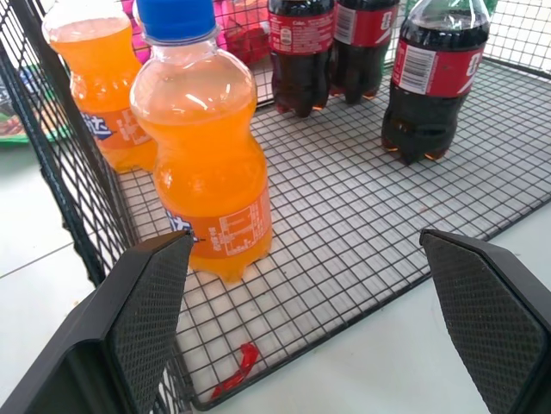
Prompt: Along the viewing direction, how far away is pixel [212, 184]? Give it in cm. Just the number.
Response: 16.6

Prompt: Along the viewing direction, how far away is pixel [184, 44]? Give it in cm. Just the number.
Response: 12.9

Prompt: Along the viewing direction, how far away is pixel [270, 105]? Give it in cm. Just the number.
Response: 39.3

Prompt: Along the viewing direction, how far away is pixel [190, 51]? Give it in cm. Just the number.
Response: 13.3

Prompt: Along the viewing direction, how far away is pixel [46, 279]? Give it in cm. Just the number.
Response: 23.2

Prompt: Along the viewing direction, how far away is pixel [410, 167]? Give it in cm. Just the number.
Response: 30.2

